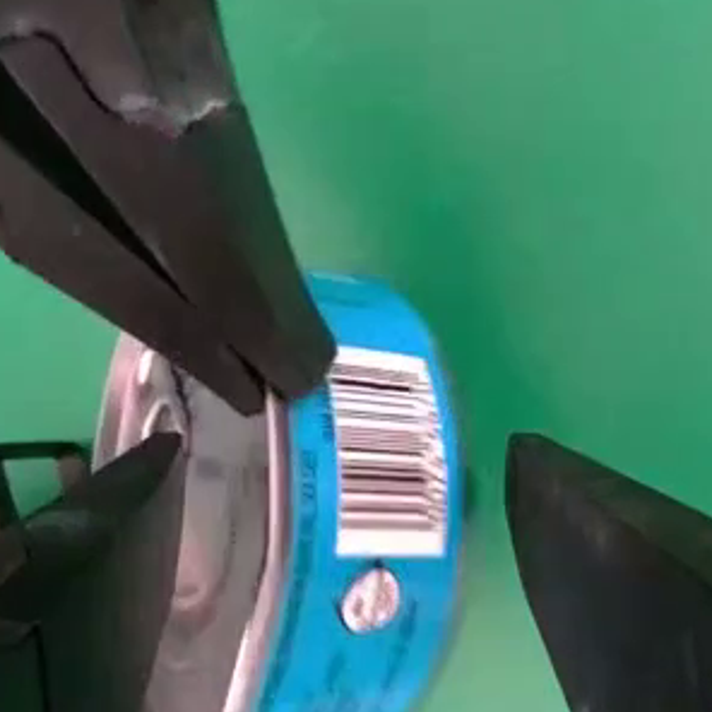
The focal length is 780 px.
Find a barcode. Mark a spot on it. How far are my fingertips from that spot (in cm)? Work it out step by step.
Where the fingertips would meet: at (353, 466), depth ≈ 11.0 cm
Barcode: at (378, 381), depth ≈ 11.3 cm
Ahead = object depth − fingertip depth = 11.3 − 11.0 = 0.3 cm
Right of the fingertips ≈ 0.4 cm
Down from the fingertips ≈ -1.2 cm
Distance = √(ahead² + right² + down²) = √(0.3² + 0.4² + (-1.2)²) = 1.3 cm
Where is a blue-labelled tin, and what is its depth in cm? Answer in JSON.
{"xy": [318, 549], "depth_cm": 10.4}
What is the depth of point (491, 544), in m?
0.194
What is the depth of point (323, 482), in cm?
10.5
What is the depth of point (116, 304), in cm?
9.6
